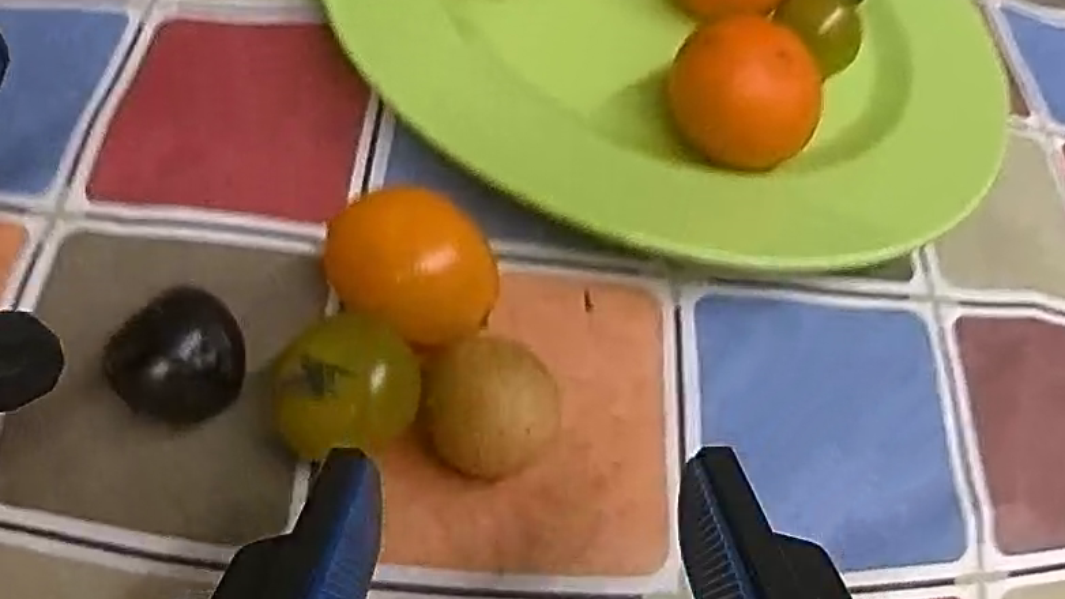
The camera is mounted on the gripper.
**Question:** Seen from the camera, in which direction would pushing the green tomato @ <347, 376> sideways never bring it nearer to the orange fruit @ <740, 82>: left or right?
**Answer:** Left

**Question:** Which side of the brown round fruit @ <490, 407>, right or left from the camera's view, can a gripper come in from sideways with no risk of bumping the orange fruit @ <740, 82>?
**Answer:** Left

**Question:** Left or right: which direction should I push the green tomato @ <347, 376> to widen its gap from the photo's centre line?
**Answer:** Left

